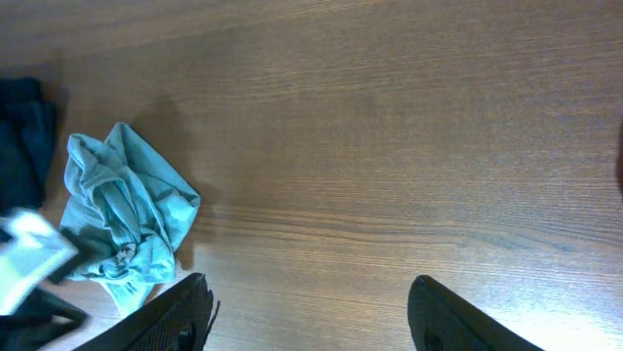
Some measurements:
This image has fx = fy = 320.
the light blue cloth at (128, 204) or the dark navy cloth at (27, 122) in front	The light blue cloth.
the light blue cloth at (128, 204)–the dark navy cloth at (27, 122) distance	25.0 centimeters.
